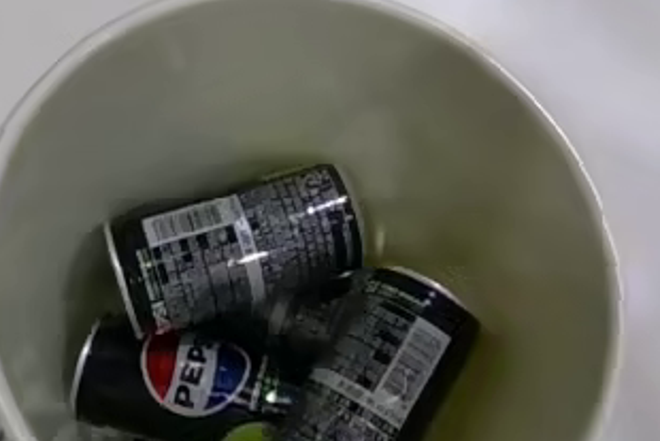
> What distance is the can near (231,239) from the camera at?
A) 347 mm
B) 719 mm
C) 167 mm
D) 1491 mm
A) 347 mm
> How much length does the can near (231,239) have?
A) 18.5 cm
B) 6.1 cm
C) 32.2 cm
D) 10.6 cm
D) 10.6 cm
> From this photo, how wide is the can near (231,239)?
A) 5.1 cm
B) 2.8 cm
A) 5.1 cm
